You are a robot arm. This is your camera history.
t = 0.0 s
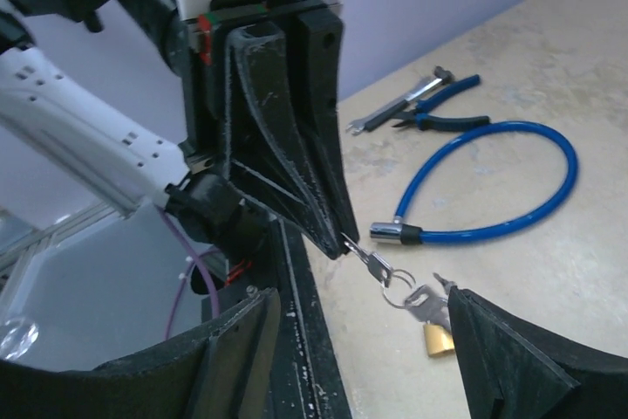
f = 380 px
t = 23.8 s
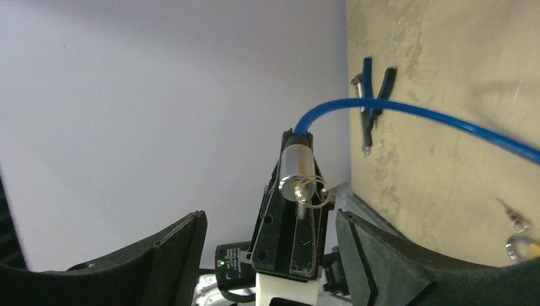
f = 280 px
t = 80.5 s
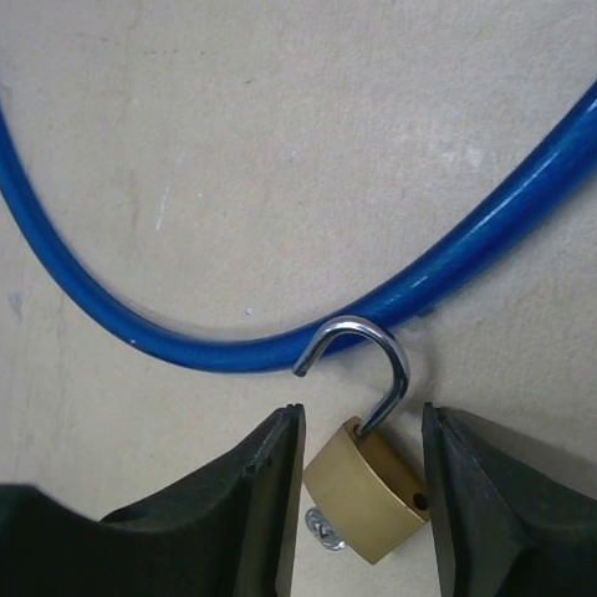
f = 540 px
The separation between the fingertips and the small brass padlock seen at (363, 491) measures 0.029m.
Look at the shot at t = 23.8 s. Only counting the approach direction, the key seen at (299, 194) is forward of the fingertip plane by 0.028m.
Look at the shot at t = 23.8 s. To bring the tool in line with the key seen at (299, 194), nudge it right.
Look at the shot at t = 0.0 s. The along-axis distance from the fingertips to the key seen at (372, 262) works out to 0.051m.
